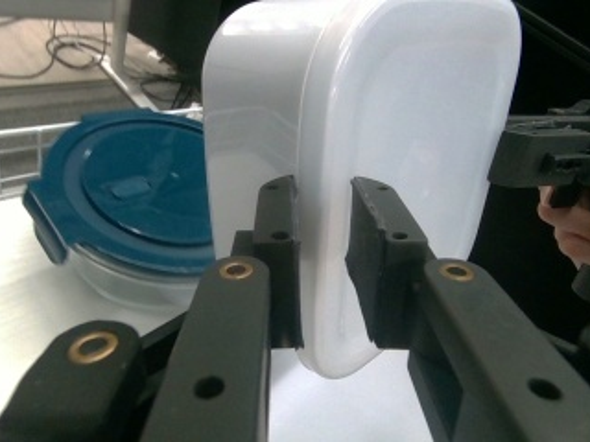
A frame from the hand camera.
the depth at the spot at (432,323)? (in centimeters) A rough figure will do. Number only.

7

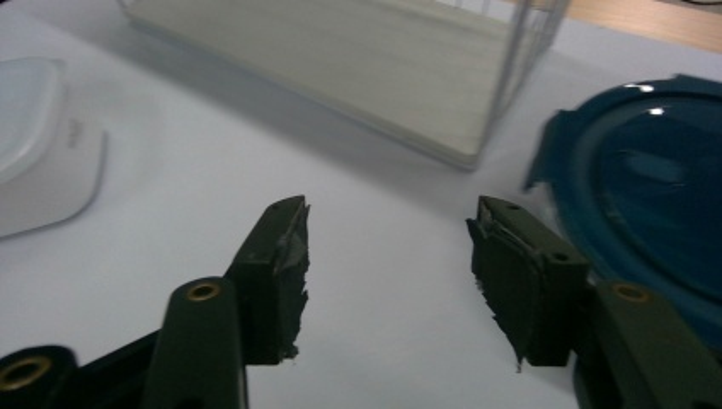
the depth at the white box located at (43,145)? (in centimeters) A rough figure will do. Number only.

23

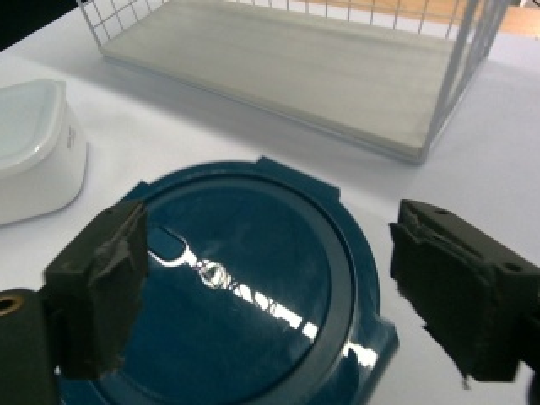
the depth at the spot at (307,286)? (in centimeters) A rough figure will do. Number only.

16

